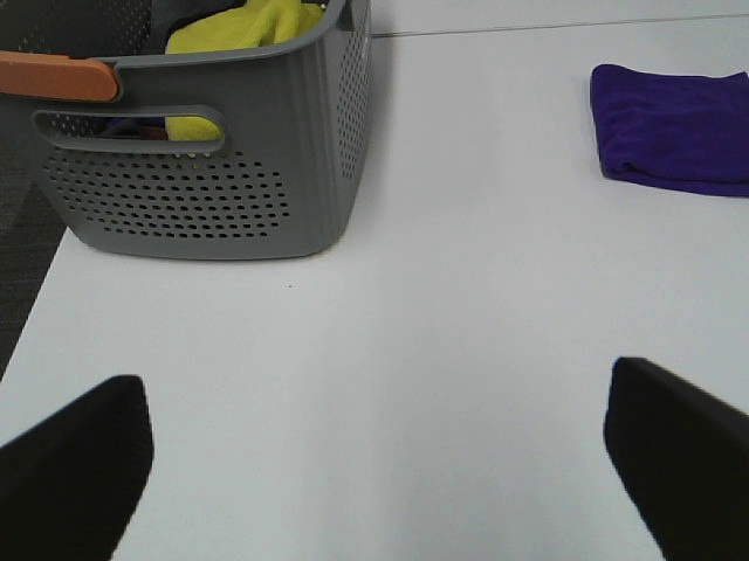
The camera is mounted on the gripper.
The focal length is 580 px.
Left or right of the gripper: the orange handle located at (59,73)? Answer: left
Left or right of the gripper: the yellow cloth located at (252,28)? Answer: left
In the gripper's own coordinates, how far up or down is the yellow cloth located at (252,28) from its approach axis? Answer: up by 7.7 centimetres
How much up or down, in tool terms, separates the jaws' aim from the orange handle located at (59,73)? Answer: up by 5.2 centimetres
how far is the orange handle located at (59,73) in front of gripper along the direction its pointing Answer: 24.1 centimetres
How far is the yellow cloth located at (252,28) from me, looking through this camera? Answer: 47.9 centimetres
